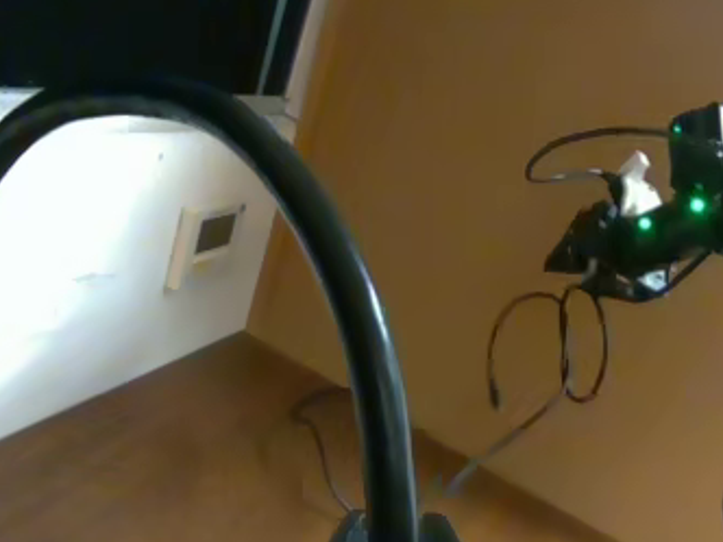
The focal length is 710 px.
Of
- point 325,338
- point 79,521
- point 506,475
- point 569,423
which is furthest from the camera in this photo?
point 325,338

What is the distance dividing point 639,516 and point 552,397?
210 mm

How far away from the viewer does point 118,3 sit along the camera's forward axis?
78.1 centimetres

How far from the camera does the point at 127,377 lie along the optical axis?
99.7 cm

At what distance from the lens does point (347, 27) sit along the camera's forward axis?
1042mm

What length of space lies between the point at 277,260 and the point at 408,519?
111.1 centimetres

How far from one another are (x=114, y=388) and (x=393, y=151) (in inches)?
20.19

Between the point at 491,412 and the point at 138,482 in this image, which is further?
the point at 491,412

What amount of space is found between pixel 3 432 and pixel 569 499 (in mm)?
760

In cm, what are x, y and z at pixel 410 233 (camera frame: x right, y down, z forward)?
(7.5, -5.4, 106.0)

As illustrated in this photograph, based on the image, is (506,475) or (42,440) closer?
(42,440)

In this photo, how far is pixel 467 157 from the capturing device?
3.242 ft

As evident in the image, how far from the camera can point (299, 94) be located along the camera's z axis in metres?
1.10

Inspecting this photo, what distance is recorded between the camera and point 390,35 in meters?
1.01

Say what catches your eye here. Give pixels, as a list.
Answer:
- black cable (157, 107)

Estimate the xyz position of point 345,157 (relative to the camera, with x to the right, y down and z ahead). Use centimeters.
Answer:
(-2.3, -17.1, 108.9)

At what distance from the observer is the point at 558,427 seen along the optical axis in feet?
3.30

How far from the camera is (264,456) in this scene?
0.94 meters
